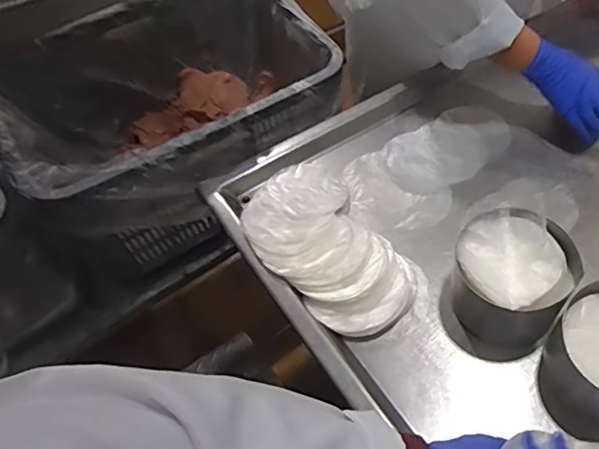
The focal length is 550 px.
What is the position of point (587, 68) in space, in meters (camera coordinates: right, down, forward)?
(0.422, -0.231, 0.743)

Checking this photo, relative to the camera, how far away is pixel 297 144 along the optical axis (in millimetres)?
882

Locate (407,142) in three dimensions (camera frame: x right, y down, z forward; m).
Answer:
(0.175, -0.131, 0.864)

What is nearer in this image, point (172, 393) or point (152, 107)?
point (172, 393)

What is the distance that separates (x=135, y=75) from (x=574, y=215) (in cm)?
86.6

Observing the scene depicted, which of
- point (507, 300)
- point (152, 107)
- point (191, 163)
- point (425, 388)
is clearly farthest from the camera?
point (152, 107)

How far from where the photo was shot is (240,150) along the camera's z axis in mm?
942

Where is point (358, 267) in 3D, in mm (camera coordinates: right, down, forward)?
(80, 56, 712)

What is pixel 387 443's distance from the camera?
49.7 cm

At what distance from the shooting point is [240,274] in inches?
67.47

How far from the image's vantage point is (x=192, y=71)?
1204mm

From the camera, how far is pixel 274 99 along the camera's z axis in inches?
36.14

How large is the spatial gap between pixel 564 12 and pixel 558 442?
0.810 meters

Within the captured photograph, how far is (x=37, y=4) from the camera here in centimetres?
77.4

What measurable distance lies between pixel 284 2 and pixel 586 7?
57.7cm

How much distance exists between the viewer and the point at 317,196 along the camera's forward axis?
82.2 cm

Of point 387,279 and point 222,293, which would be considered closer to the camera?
point 387,279

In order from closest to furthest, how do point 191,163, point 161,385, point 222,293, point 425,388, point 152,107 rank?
point 161,385
point 425,388
point 191,163
point 152,107
point 222,293

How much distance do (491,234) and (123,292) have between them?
69.2 centimetres

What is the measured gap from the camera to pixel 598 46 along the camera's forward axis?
3.116 feet

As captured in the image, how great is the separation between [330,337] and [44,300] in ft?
1.708

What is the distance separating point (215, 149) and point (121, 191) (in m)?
0.147

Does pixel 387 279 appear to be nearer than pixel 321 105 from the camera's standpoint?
Yes
